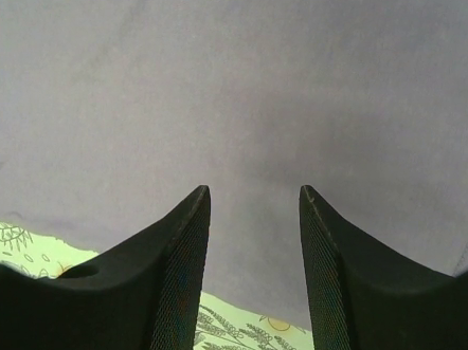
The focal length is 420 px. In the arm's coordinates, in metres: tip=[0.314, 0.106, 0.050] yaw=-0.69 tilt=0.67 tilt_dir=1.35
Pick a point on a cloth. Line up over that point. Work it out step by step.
Cloth: pixel (378, 43)
Going straight down, the gripper lands at: (285, 160)
Error right in the picture ~ 0.036 m
Error up in the picture ~ 0.052 m
Picture right, in the arm's axes = (cos(yaw), sin(yaw)) = (cos(-0.69), sin(-0.69)) = (0.771, -0.637)
Picture up, in the arm's axes = (-sin(yaw), cos(yaw)) = (0.637, 0.771)
Move = error right * picture right + error up * picture up = 0.036 * (0.771, -0.637) + 0.052 * (0.637, 0.771) = (0.061, 0.017) m
Goal = tip + move = (0.314, 0.106) + (0.061, 0.017) = (0.375, 0.123) m
Distance to move = sqrt(0.061**2 + 0.017**2) = 0.063 m
Lined up already (within 0.02 m)? 0.063 >= 0.02, so no
